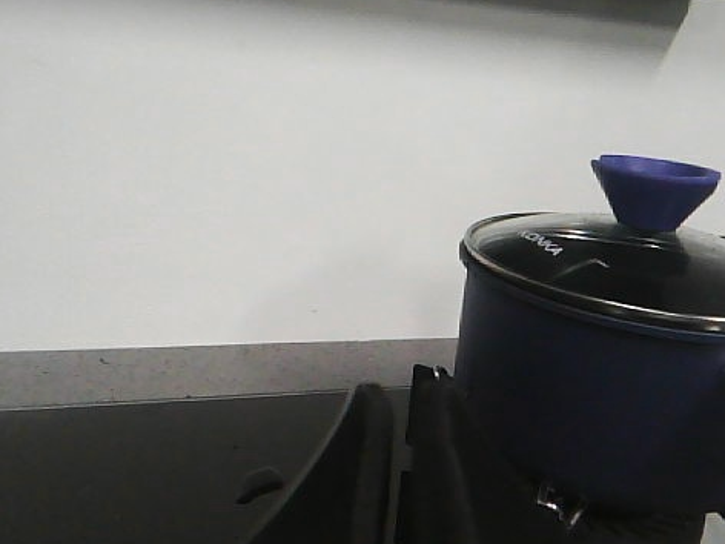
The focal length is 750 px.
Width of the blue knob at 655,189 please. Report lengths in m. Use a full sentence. The blue knob at 655,189 has a width of 0.046 m.
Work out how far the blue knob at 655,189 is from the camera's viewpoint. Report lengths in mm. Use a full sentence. The estimated depth of the blue knob at 655,189 from the camera is 342 mm.
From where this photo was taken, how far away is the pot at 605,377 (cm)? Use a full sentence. The pot at 605,377 lies at roughly 30.0 cm from the camera.
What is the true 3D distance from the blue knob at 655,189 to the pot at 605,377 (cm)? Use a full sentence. The real-world distance between the blue knob at 655,189 and the pot at 605,377 is approximately 9.3 cm.
